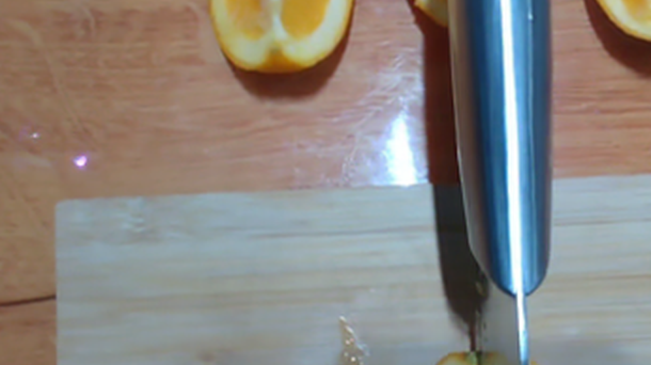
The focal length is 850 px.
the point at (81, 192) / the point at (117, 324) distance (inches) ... 2
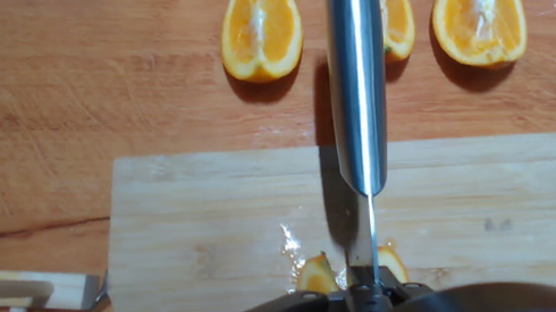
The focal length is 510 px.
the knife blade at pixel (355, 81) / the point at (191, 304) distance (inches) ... 6
